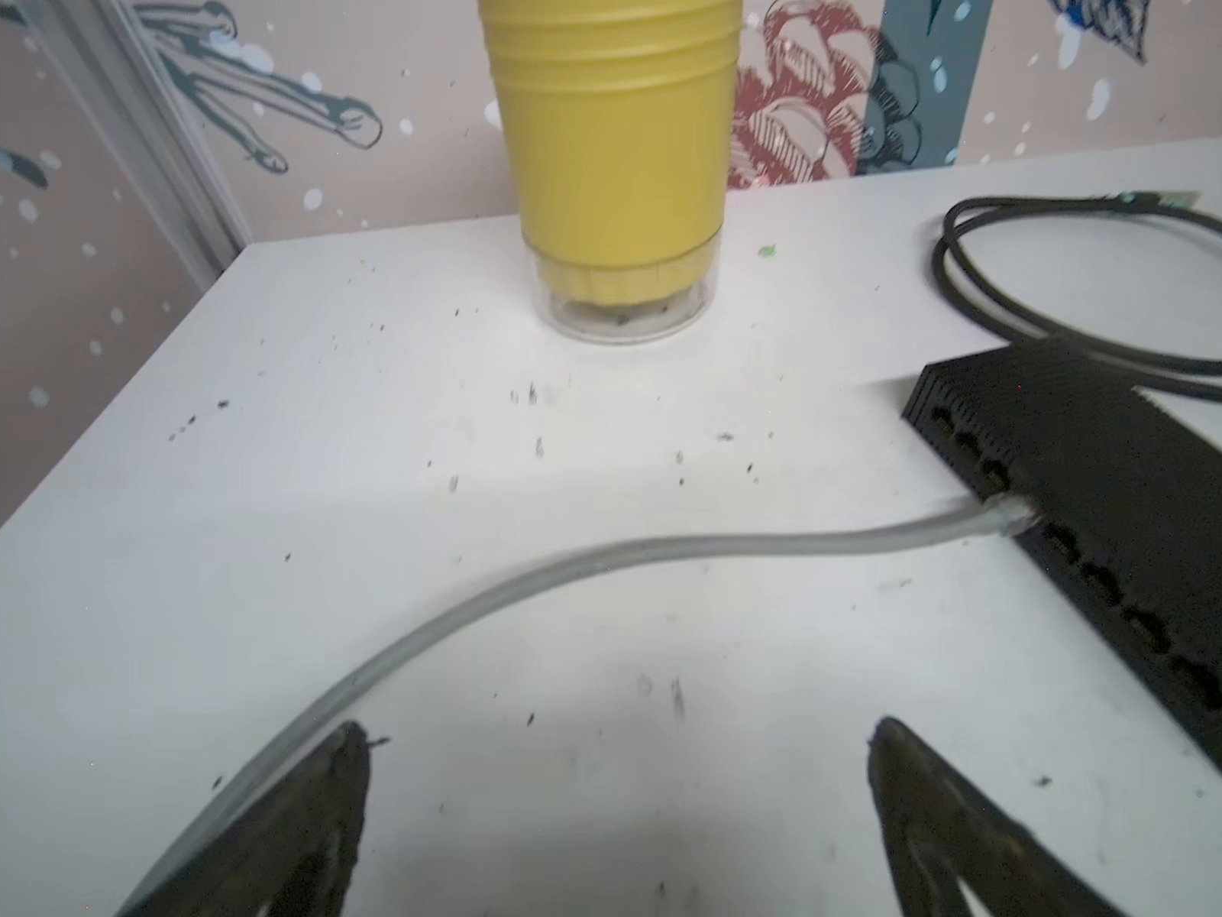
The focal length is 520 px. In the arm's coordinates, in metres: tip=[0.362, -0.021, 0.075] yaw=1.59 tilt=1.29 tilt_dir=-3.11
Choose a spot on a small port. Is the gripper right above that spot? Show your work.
Small port: at (1195, 676)
Going straight down, the gripper lands at: (625, 836)
Error right in the image ~ 0.157 m
Error up in the image ~ 0.026 m
Image right, in the arm's axes = (cos(yaw), sin(yaw)) = (cos(1.59), sin(1.59)) = (-0.019, 1.000)
Image up, in the arm's axes = (-sin(yaw), cos(yaw)) = (-1.000, -0.019)
Move = error right * image right + error up * image up = 0.157 * (-0.019, 1.000) + 0.026 * (-1.000, -0.019) = (-0.029, 0.157) m
Goal = tip + move = (0.362, -0.021) + (-0.029, 0.157) = (0.333, 0.136) m
Distance to move = sqrt((-0.029)**2 + 0.157**2) = 0.160 m
Lined up (within 0.02 m)? 0.160 >= 0.02, so no
